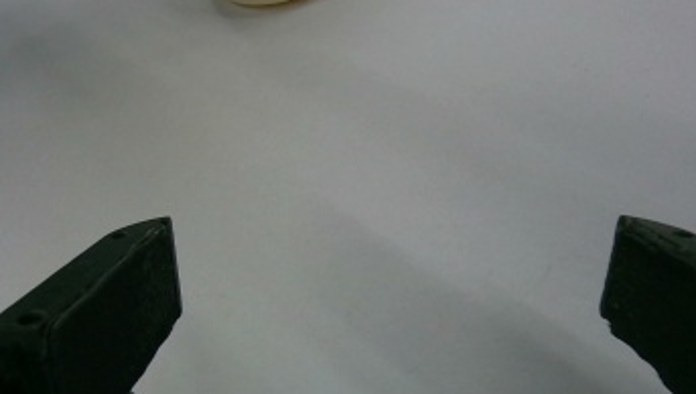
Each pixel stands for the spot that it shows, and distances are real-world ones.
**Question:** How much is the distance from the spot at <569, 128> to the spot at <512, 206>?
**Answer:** 3.9 cm

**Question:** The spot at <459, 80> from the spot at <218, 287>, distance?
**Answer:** 12.6 cm

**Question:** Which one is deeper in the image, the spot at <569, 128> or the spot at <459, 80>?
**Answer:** the spot at <459, 80>

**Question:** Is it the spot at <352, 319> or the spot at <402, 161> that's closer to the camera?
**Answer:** the spot at <352, 319>

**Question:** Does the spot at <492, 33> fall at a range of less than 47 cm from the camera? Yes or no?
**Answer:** yes

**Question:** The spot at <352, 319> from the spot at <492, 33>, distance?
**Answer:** 14.0 cm

